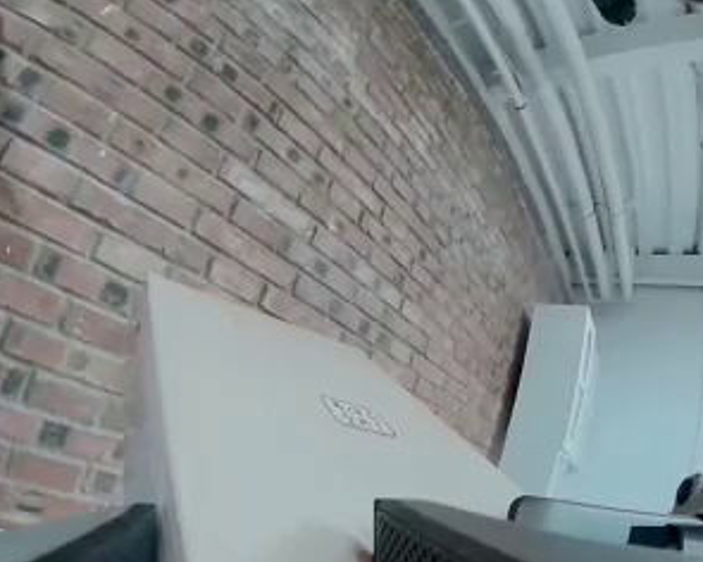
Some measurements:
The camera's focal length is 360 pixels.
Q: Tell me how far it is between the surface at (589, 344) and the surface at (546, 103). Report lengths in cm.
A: 112 cm.
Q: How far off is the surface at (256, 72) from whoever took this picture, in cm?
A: 68 cm.
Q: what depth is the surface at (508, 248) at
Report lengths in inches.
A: 67 in.
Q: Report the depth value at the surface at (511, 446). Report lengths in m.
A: 1.50 m.
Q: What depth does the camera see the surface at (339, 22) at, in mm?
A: 889 mm.
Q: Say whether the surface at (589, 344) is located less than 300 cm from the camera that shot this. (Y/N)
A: Y.
